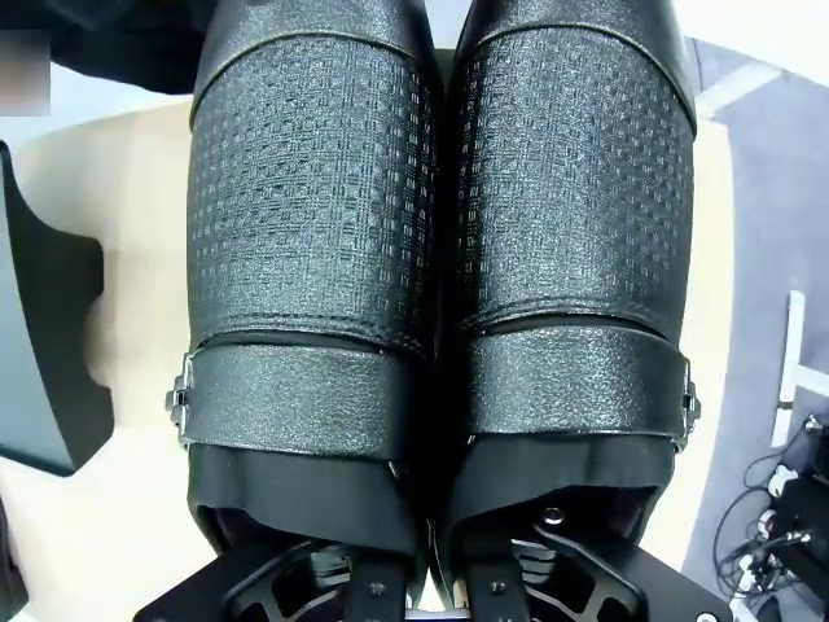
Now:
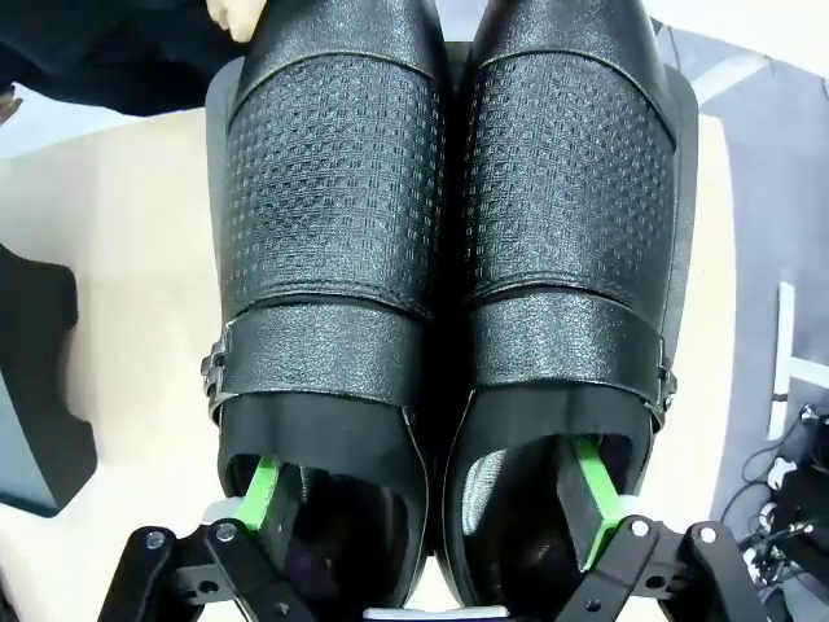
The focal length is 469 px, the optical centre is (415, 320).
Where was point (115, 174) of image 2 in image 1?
[145, 154]
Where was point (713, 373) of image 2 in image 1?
[707, 369]
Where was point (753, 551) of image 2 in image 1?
[750, 557]
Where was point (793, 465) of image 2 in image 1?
[794, 474]
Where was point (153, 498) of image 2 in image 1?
[166, 463]
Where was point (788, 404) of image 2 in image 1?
[792, 413]
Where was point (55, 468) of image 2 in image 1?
[74, 431]
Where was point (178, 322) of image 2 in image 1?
hidden
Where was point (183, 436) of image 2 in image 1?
hidden
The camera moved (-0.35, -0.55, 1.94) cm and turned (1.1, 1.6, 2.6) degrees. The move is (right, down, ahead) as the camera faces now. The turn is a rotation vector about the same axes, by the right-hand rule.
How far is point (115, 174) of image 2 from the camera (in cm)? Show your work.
In image 1: (145, 154)
Lens distortion: too large to triangulate
Depth: about 29.1 cm
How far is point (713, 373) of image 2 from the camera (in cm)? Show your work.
In image 1: (707, 369)
Lens distortion: too large to triangulate
Depth: about 30.0 cm
